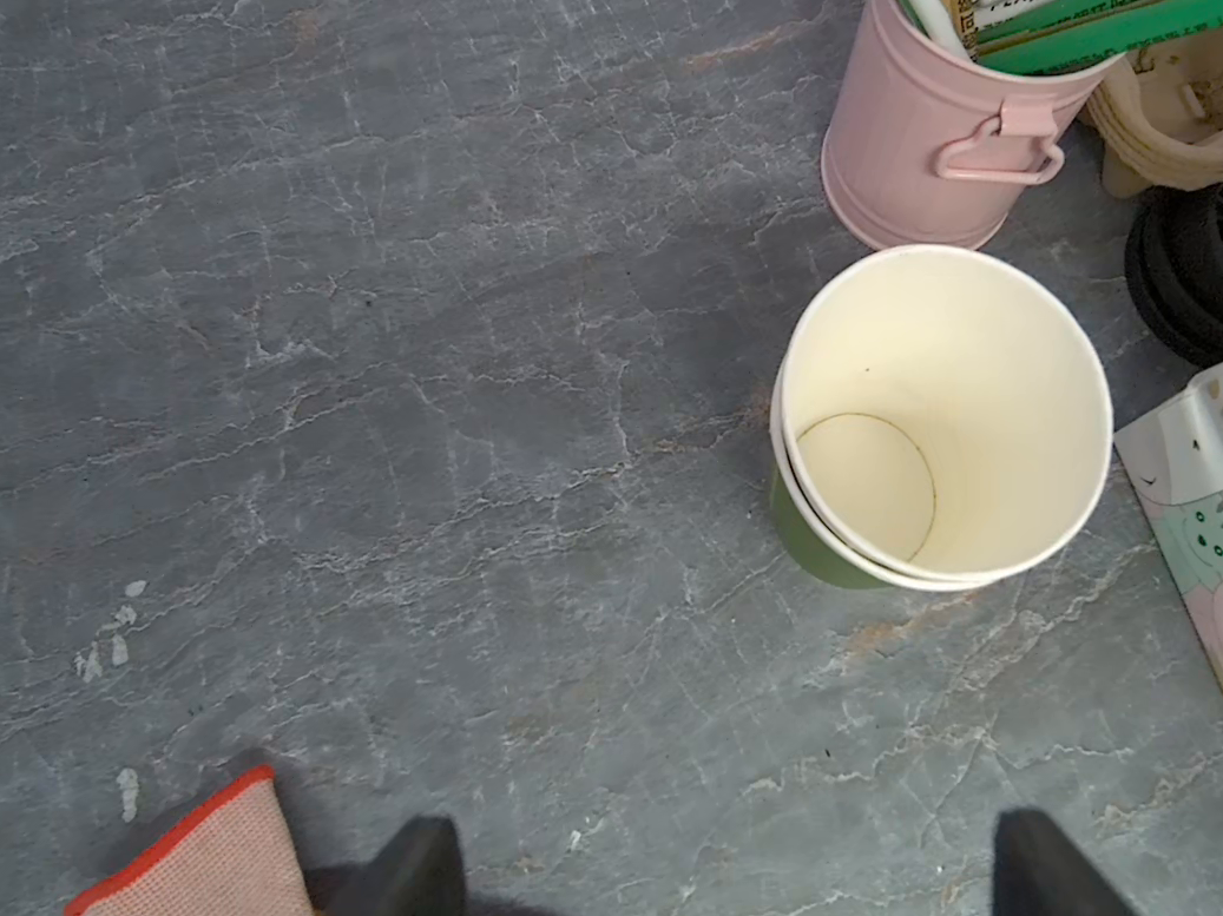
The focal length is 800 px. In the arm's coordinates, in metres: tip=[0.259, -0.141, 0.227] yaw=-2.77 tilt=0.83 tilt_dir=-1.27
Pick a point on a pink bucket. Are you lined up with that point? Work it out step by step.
Pink bucket: pixel (926, 120)
Spot straight below the gripper: (663, 774)
Error right in the picture ≈ 0.089 m
Error up in the picture ≈ 0.208 m
Picture right, in the arm's axes = (cos(yaw), sin(yaw)) = (cos(-2.77), sin(-2.77)) = (-0.932, -0.363)
Picture up, in the arm's axes = (-sin(yaw), cos(yaw)) = (0.363, -0.932)
Move = error right * picture right + error up * picture up = 0.089 * (-0.932, -0.363) + 0.208 * (0.363, -0.932) = (-0.007, -0.226) m
Goal = tip + move = (0.259, -0.141) + (-0.007, -0.226) = (0.252, -0.367) m
Distance to move = sqrt((-0.007)^2 + (-0.226)^2) = 0.226 m
Lined up (within 0.02 m)? 0.226 >= 0.02, so no
